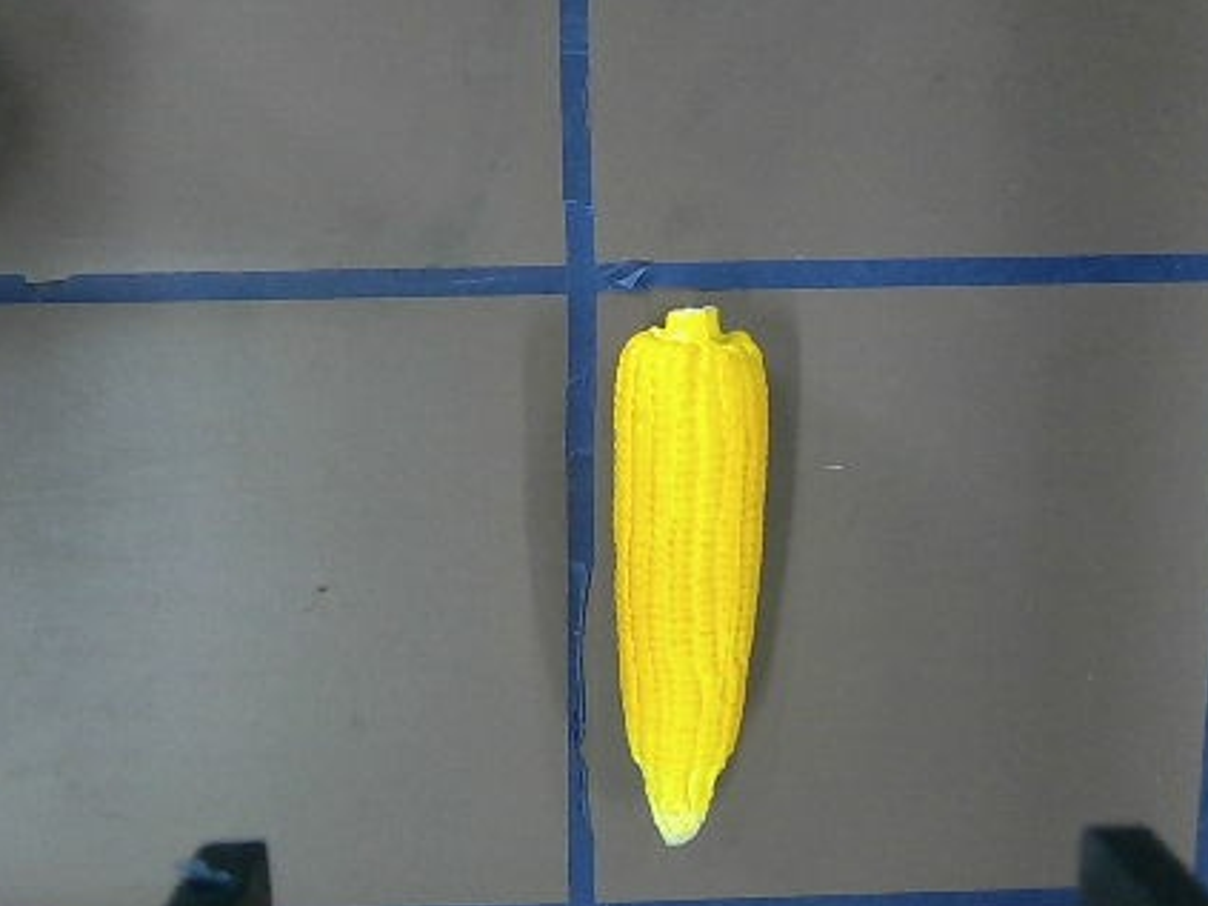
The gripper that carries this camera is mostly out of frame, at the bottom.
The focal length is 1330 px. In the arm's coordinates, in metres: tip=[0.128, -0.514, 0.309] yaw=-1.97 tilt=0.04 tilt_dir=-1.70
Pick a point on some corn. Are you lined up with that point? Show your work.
Corn: pixel (692, 570)
Where the gripper would land: (576, 469)
Gap right in the picture ≈ 0.036 m
Gap up in the picture ≈ -0.028 m
Picture right, in the arm's axes = (cos(yaw), sin(yaw)) = (cos(-1.97), sin(-1.97)) = (-0.389, -0.921)
Picture up, in the arm's axes = (-sin(yaw), cos(yaw)) = (0.921, -0.389)
Move = gap right * picture right + gap up * picture up = 0.036 * (-0.389, -0.921) + (-0.028) * (0.921, -0.389) = (-0.040, -0.022) m
New position = tip + move = (0.128, -0.514) + (-0.040, -0.022) = (0.088, -0.536) m
Distance to move = sqrt((-0.040)^2 + (-0.022)^2) = 0.046 m
Lined up (within 0.02 m)? 0.046 >= 0.02, so no
